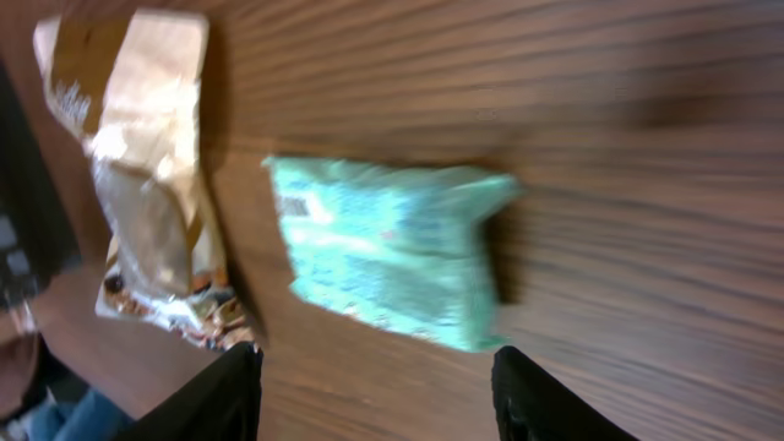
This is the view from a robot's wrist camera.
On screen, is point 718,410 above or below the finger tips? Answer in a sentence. In the shot, point 718,410 is below the finger tips.
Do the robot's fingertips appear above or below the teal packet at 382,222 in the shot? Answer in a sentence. The robot's fingertips appear below the teal packet at 382,222 in the shot.
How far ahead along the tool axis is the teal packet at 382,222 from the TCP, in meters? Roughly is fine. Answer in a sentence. To be level with the teal packet at 382,222, the gripper must still advance 0.07 m.
